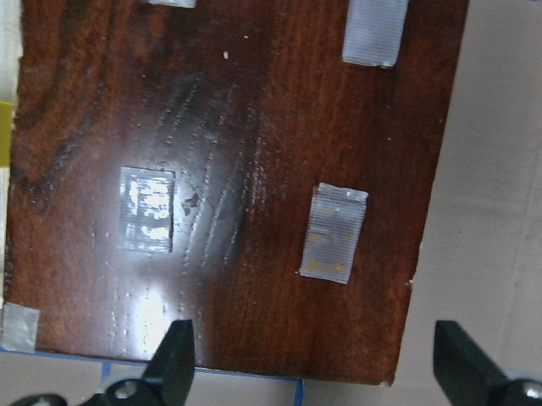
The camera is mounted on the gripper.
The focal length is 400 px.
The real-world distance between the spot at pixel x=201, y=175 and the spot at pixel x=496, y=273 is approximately 39.8 centimetres.
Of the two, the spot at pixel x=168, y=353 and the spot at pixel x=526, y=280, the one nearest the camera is the spot at pixel x=168, y=353.
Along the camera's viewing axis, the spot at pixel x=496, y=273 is 47.5 centimetres out.
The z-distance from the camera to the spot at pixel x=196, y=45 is 23.9 centimetres.
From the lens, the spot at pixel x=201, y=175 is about 25.0 centimetres away.
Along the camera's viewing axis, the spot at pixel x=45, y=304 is 25.6 centimetres out.
